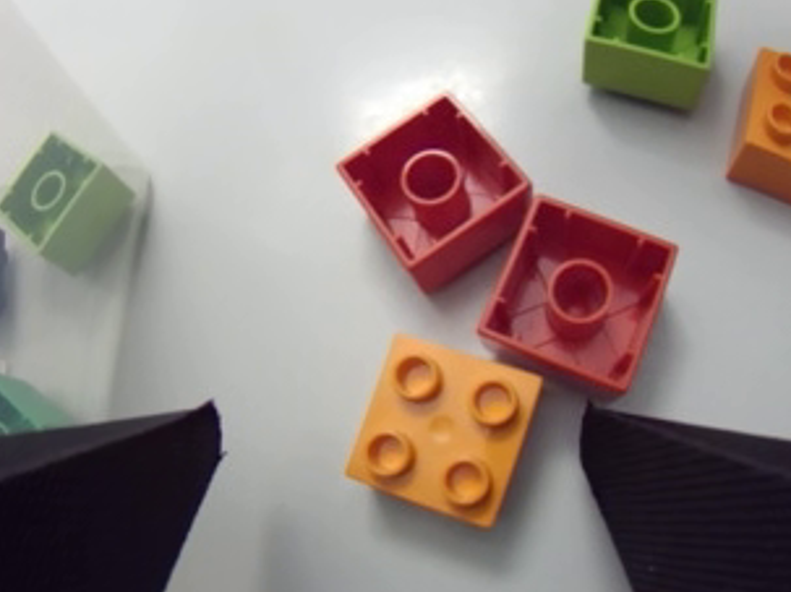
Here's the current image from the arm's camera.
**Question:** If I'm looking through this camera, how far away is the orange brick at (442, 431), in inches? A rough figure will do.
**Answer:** 4 in

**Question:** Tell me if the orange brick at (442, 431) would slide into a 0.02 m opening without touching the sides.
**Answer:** no

